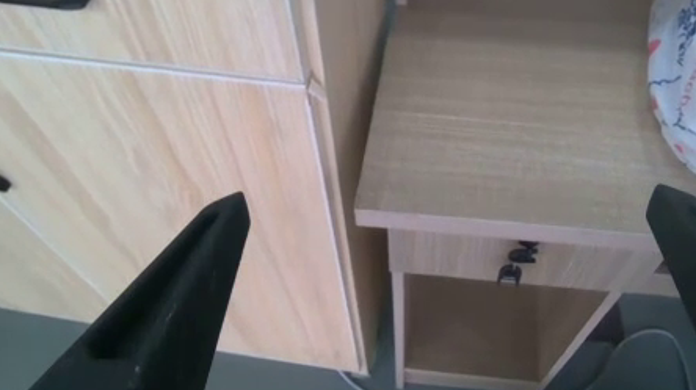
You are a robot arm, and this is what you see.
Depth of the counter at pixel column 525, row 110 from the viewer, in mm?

567

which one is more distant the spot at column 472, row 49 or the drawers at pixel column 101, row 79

spot at column 472, row 49

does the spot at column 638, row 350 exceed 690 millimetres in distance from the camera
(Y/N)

Y

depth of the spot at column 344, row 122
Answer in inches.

21.8

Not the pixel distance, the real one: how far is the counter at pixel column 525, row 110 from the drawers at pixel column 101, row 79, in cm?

42.1

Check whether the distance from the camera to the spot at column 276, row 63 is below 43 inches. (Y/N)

Y

